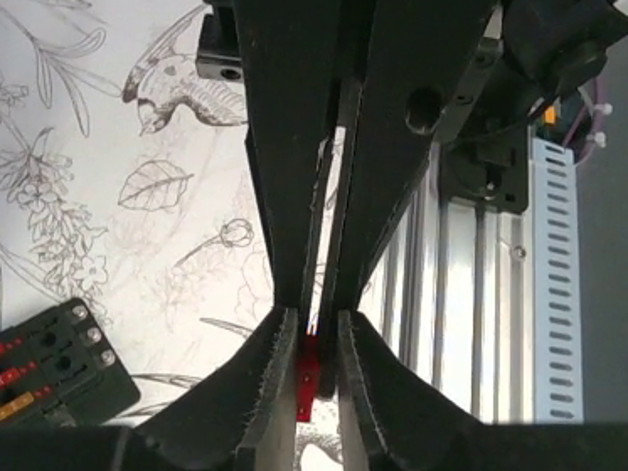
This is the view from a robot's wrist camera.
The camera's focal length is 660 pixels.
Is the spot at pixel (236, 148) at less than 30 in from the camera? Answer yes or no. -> Yes
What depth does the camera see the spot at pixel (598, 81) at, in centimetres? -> The spot at pixel (598, 81) sits about 54.8 cm away.
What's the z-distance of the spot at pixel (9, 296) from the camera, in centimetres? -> Approximately 37.4 cm.
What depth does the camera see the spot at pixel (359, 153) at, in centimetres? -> That's 13.6 cm.
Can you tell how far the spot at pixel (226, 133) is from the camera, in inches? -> It's roughly 17.7 in from the lens.
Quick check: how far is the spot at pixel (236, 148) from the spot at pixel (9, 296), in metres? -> Roughly 0.169 m in a straight line.
